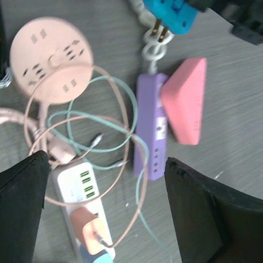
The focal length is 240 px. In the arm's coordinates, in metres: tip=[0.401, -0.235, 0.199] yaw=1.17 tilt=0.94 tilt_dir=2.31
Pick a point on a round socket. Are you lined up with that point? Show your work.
Round socket: pixel (51, 61)
Going straight down, the gripper lands at: (43, 141)
Gap right in the image ~ 0.008 m
Gap up in the image ~ 0.097 m
Image right, in the arm's axes = (cos(yaw), sin(yaw)) = (cos(1.17), sin(1.17)) = (0.390, 0.921)
Image up, in the arm's axes = (-sin(yaw), cos(yaw)) = (-0.921, 0.390)
Move = gap right * image right + gap up * image up = 0.008 * (0.390, 0.921) + 0.097 * (-0.921, 0.390) = (-0.086, 0.045) m
Goal = tip + move = (0.401, -0.235) + (-0.086, 0.045) = (0.315, -0.190) m
Distance to move = sqrt((-0.086)**2 + 0.045**2) = 0.097 m
Lined up (within 0.02 m)? 0.097 >= 0.02, so no
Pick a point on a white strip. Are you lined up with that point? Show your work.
White strip: pixel (80, 183)
Going straight down, the gripper lands at: (43, 141)
Gap right in the image ~ 0.047 m
Gap up in the image ~ -0.056 m
Image right, in the arm's axes = (cos(yaw), sin(yaw)) = (cos(1.17), sin(1.17)) = (0.390, 0.921)
Image up, in the arm's axes = (-sin(yaw), cos(yaw)) = (-0.921, 0.390)
Move = gap right * image right + gap up * image up = 0.047 * (0.390, 0.921) + (-0.056) * (-0.921, 0.390) = (0.070, 0.021) m
Goal = tip + move = (0.401, -0.235) + (0.070, 0.021) = (0.471, -0.214) m
Distance to move = sqrt(0.070**2 + 0.021**2) = 0.073 m
Lined up (within 0.02 m)? 0.073 >= 0.02, so no
